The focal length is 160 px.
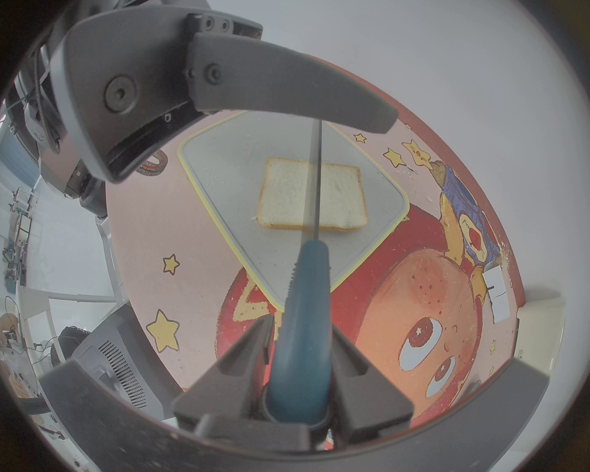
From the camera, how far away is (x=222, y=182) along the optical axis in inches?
6.34

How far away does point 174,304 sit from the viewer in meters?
0.123

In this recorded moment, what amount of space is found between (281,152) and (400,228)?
16.9 cm

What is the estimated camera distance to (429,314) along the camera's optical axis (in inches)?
5.45

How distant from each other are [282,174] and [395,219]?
0.136m

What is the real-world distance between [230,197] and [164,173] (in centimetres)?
11.1

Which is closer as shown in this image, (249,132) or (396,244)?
(396,244)

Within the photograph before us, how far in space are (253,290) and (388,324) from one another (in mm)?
138

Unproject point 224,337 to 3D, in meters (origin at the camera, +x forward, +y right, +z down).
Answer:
(0.120, -0.063, 0.091)

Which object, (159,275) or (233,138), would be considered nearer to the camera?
(159,275)

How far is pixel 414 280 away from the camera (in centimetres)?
14.9

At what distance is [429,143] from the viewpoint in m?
0.232

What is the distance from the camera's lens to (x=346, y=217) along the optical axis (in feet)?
0.484

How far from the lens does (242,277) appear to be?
5.42 inches

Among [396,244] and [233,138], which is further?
[233,138]

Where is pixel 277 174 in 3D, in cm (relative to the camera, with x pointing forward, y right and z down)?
(15.5, -1.7, -6.3)

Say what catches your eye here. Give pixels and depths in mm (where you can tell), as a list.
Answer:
- cutting board (227, 153): 174 mm
- knife (304, 295)
- bread (344, 197): 153 mm

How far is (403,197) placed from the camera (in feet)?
0.579
